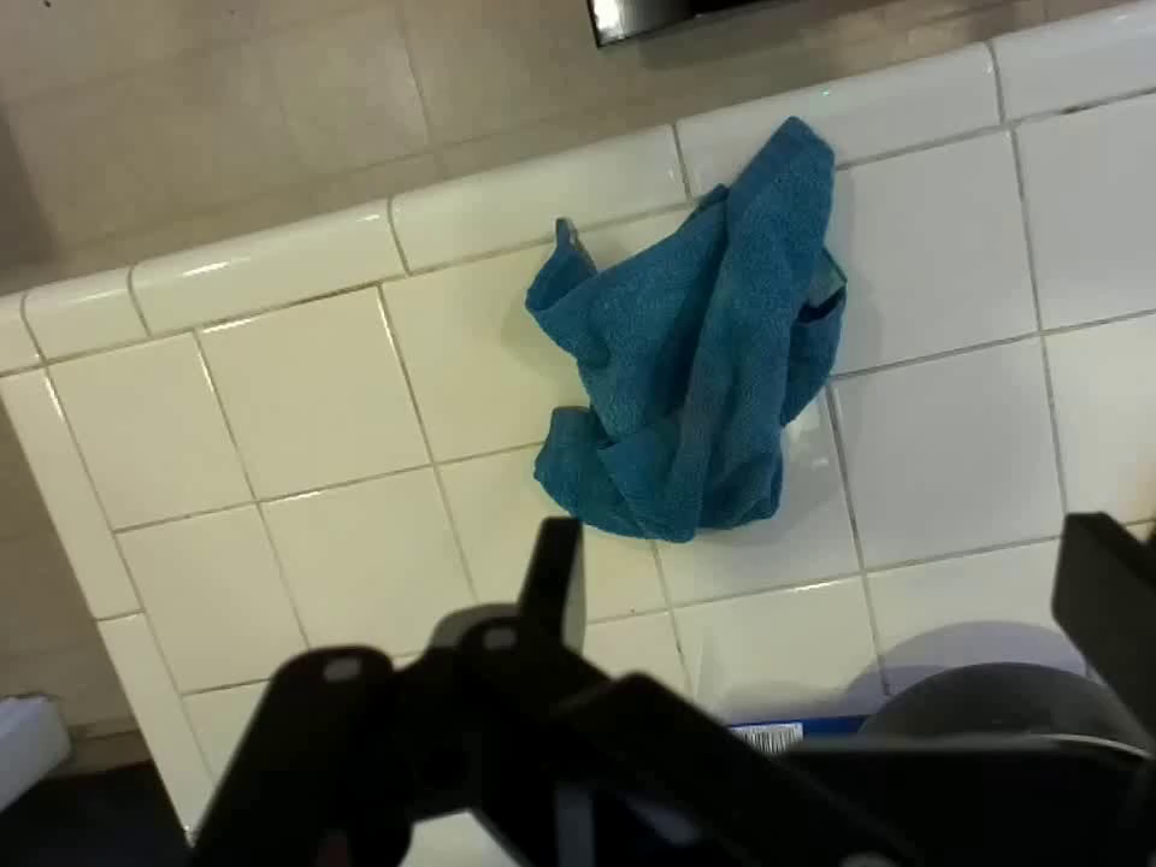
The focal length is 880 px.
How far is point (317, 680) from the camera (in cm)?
10.4
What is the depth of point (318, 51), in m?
1.42
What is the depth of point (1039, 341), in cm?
45.5
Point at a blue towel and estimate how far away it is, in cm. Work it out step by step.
Location: (700, 329)
Edge pixels: (553, 339), (840, 324)
Size in the image = sqrt((840 - 553)**2 + (339 - 324)**2) = 287 px
True size ~ 14.2 cm
Distance from the camera = focal length * true size / size in the image = 880 * 14.2 / 287 = 43.5 cm
